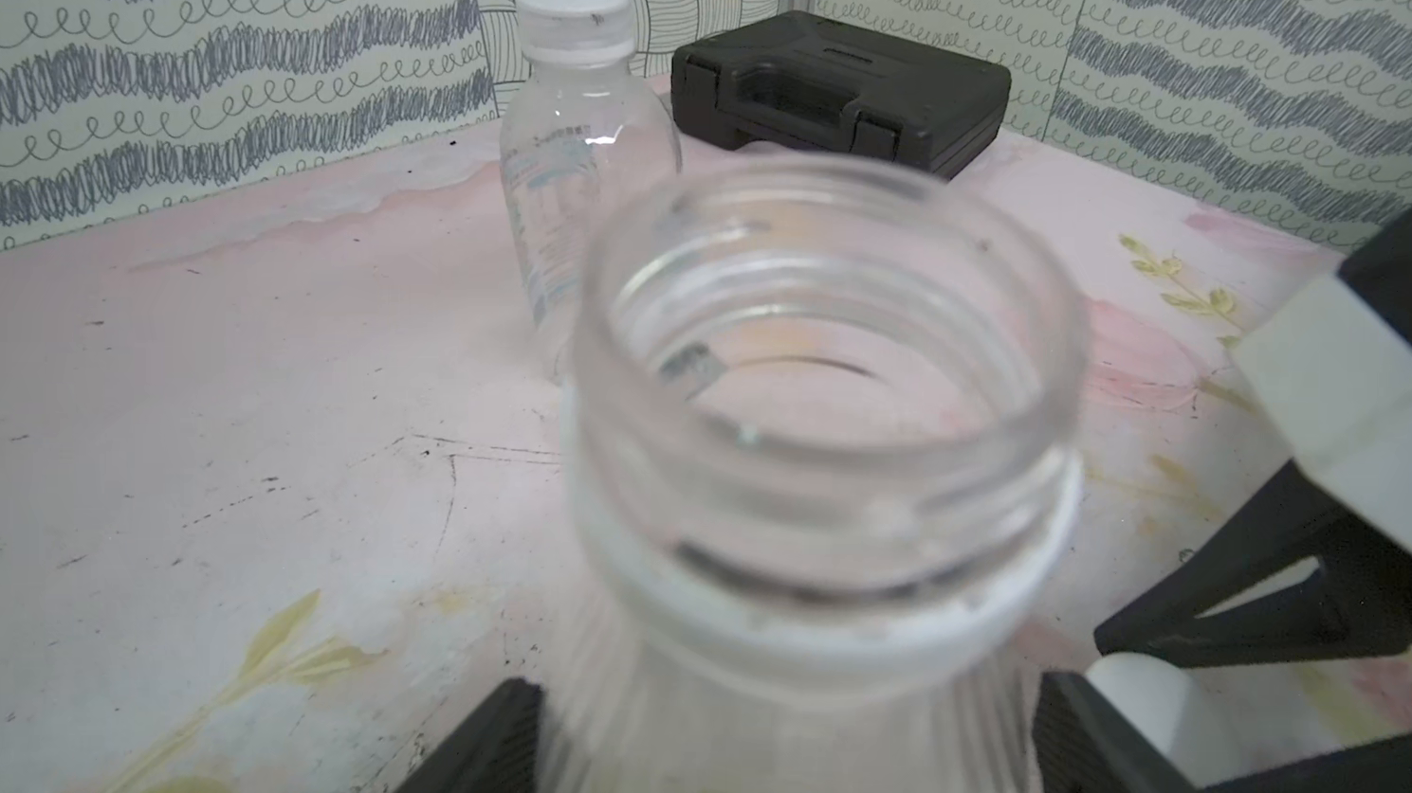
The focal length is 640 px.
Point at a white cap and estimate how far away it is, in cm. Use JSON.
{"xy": [577, 27], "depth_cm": 21.9}
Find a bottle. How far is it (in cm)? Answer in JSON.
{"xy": [590, 145], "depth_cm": 23.9}
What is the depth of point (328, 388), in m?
0.306
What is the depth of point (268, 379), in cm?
30.8
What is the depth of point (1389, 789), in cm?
12.1
